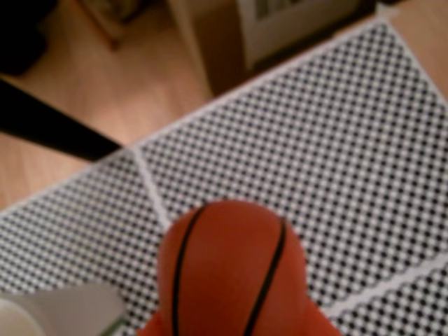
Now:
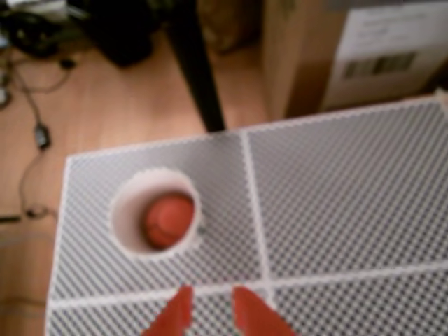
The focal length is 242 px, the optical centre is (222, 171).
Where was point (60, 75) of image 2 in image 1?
out of view
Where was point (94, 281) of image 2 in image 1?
out of view
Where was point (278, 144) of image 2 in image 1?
[189, 150]
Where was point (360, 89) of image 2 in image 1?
[286, 26]
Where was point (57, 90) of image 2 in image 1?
out of view
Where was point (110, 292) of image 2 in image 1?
out of view
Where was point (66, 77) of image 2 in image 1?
out of view
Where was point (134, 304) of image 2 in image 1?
out of view
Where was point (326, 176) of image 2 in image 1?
[261, 176]
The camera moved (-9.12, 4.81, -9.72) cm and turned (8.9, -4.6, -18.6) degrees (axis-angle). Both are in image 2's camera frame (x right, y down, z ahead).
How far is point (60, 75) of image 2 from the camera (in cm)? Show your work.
In image 1: out of view, so can't triangulate
Depth by eye ≈ 105.8 cm
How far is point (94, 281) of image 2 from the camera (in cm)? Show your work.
In image 1: out of view, so can't triangulate
Depth by eye ≈ 31.6 cm
